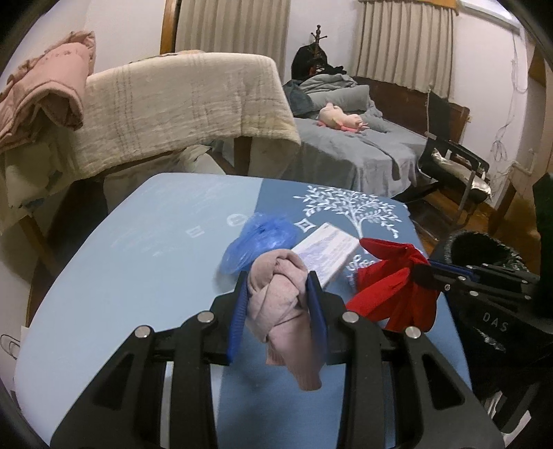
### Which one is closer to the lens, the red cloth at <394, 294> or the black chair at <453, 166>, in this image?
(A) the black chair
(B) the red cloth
B

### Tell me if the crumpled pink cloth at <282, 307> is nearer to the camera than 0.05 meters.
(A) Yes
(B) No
B

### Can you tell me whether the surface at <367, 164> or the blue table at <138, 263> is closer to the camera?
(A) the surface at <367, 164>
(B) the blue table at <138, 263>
B

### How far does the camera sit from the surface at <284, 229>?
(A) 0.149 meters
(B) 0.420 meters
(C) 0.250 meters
C

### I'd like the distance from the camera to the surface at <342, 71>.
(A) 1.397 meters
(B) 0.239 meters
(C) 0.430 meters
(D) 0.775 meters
A

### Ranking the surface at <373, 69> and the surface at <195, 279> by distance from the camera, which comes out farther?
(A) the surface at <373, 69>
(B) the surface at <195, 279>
A

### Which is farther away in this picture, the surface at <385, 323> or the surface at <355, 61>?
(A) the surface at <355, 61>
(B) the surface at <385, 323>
A

